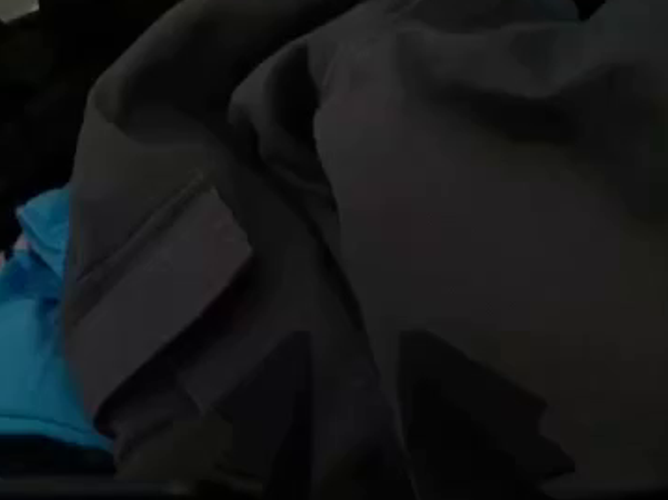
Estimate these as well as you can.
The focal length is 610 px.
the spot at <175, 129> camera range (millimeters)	249
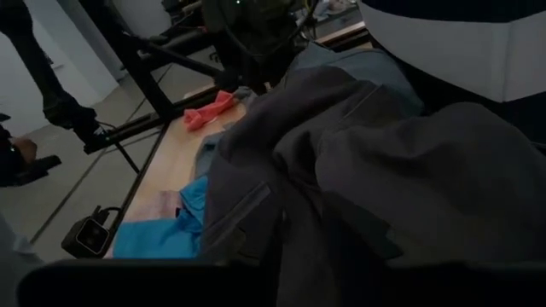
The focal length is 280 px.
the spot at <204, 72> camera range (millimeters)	704
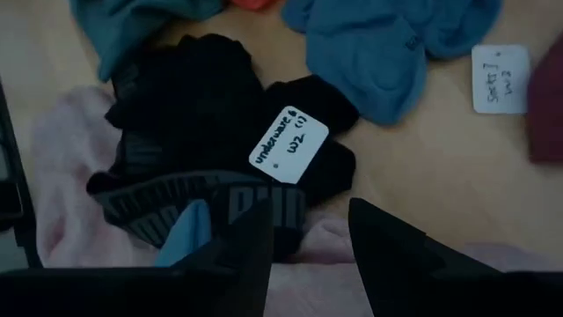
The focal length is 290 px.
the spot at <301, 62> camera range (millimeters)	241
